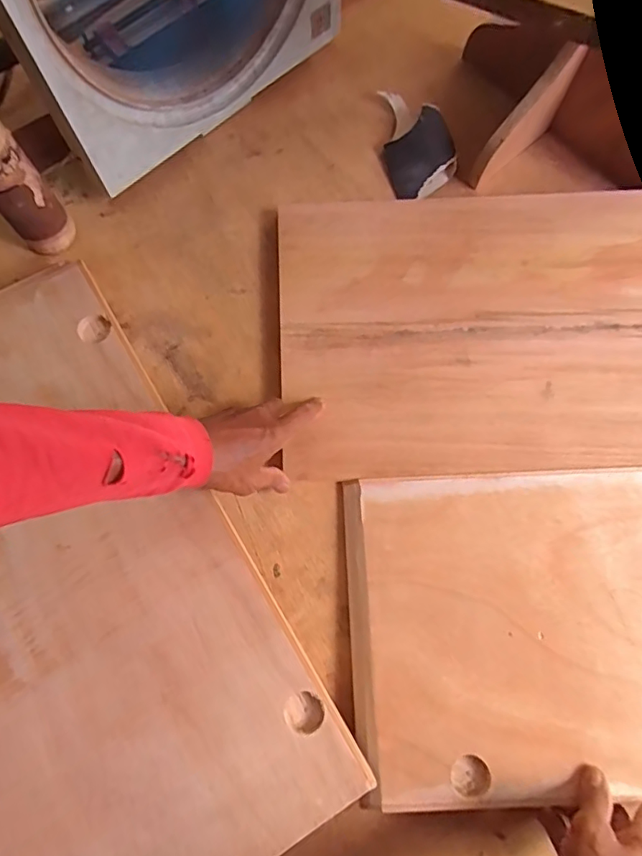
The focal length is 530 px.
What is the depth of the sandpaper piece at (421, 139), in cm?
67.6
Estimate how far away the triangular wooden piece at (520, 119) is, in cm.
63.7
